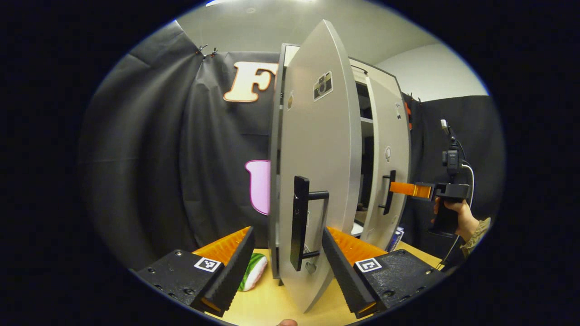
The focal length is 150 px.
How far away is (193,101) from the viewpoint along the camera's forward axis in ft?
1.696

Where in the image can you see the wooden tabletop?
(263, 300)

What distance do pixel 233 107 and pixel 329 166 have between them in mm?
611

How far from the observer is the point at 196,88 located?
513 millimetres

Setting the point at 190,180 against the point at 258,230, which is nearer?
the point at 190,180

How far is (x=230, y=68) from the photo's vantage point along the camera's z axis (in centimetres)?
55.6

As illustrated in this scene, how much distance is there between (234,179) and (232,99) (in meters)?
0.425

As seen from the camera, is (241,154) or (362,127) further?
(241,154)

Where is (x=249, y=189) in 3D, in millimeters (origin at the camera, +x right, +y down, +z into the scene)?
(-185, 127, 642)

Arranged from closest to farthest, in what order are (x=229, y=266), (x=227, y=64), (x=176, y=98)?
1. (x=229, y=266)
2. (x=176, y=98)
3. (x=227, y=64)

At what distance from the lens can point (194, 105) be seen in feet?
1.715

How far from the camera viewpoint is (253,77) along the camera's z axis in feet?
1.940

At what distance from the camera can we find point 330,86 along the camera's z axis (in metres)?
0.150

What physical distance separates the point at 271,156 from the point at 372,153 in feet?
1.828

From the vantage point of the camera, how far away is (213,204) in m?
0.601

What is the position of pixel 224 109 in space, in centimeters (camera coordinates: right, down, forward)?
(-30.2, -29.6, 58.0)

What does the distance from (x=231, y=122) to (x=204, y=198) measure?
42.4 cm

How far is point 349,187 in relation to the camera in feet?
0.408

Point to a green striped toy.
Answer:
[253,271]
